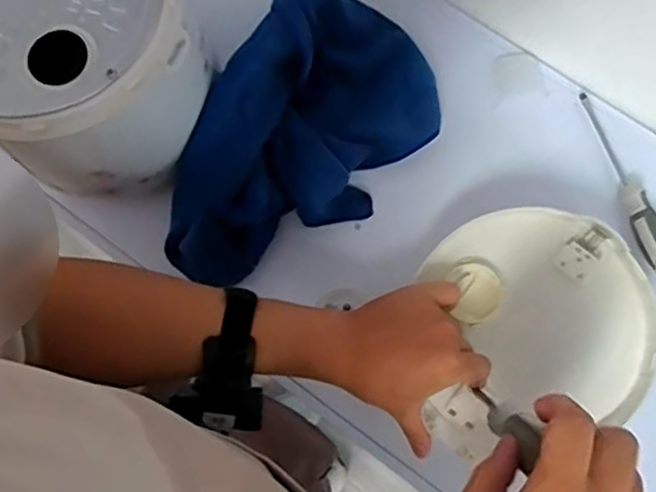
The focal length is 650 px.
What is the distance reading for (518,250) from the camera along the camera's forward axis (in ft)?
1.811

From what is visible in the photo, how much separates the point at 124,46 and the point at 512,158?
0.361m

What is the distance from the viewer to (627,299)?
0.536 metres

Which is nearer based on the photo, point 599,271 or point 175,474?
point 175,474

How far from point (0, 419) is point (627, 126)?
59.1cm

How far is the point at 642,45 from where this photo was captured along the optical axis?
0.606 m

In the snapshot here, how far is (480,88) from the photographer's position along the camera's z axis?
64.0 cm

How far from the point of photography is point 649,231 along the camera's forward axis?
1.901ft

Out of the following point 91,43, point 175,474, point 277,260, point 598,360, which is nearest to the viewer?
point 175,474

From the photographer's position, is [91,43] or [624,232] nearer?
[91,43]

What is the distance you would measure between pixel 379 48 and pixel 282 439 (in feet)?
1.217

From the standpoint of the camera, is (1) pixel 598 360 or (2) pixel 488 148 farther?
(2) pixel 488 148

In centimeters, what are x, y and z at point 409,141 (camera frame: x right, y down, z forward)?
(7.5, -9.7, 60.0)

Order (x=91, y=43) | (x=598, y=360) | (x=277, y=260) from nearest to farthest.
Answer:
(x=91, y=43)
(x=598, y=360)
(x=277, y=260)

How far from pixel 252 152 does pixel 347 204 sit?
10.0 cm

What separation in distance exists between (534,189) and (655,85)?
0.499 feet

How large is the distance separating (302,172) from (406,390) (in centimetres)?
21.9

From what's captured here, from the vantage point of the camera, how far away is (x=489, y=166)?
0.616 metres

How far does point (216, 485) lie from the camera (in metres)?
0.341

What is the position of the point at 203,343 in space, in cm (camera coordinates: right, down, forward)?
(-8.7, 6.8, 45.0)

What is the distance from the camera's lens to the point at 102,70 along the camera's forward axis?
17.54 inches

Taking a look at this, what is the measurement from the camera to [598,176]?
0.607 meters

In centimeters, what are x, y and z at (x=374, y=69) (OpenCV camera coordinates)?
(4.4, -16.4, 60.8)
